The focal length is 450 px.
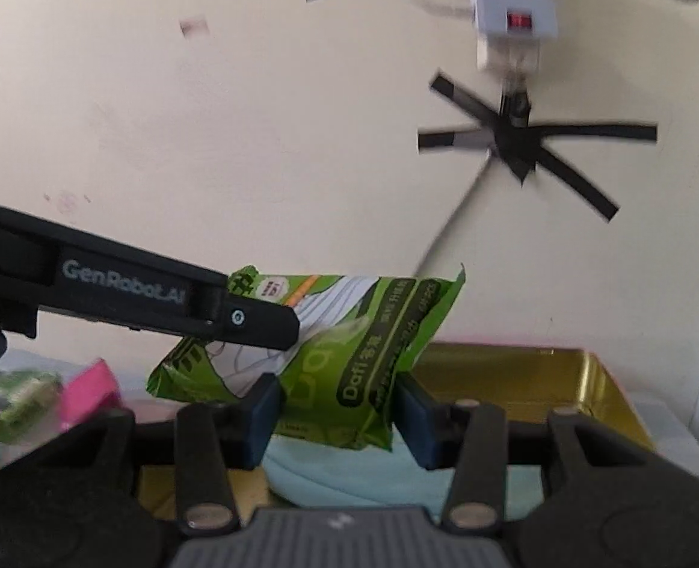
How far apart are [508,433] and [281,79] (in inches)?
15.58

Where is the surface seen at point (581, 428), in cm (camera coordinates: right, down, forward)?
(4.8, 3.0, 8.1)

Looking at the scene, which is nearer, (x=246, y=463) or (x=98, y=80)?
(x=246, y=463)

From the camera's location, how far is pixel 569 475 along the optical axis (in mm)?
63

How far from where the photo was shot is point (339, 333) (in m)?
0.151

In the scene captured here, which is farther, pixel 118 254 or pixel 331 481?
pixel 331 481

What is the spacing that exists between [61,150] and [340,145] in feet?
1.166

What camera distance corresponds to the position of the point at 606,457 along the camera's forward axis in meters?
0.073

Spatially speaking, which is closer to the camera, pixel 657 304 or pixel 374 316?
pixel 374 316

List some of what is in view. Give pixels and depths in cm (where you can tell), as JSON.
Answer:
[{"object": "pink packet", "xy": [89, 393], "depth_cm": 35.4}, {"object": "light blue cloth", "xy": [347, 477]}, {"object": "gold tin", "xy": [540, 376], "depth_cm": 38.2}]

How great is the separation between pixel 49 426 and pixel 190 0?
0.463 metres

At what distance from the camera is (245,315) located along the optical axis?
13.1cm

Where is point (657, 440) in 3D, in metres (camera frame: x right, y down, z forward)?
(0.273, 0.139, 0.312)

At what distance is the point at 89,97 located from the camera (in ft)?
1.421

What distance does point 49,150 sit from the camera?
0.460 meters

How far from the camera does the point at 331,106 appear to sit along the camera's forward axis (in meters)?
0.393

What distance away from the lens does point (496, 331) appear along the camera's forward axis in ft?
1.367

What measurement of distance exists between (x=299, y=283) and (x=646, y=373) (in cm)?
40.9
